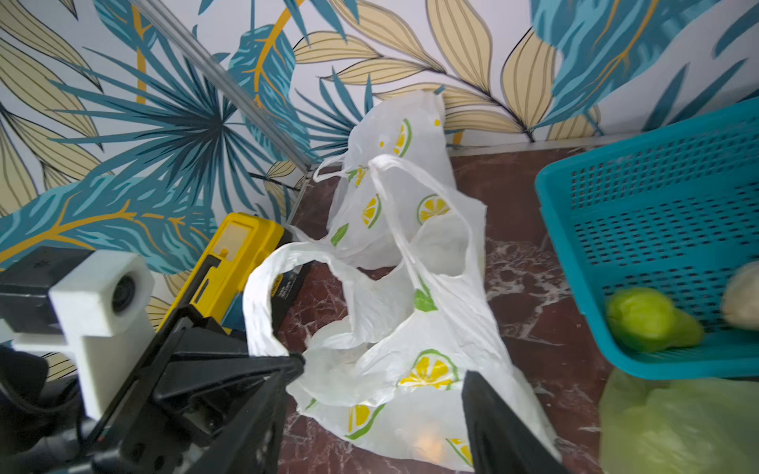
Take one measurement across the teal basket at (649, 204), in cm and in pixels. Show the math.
True size ≈ 28.4 cm
Opposite edges: (647, 133), (647, 379)
Size in pixels = 379 - 133 = 246 px
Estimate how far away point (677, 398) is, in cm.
23.7
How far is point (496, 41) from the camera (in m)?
0.430
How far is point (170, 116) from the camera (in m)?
0.603
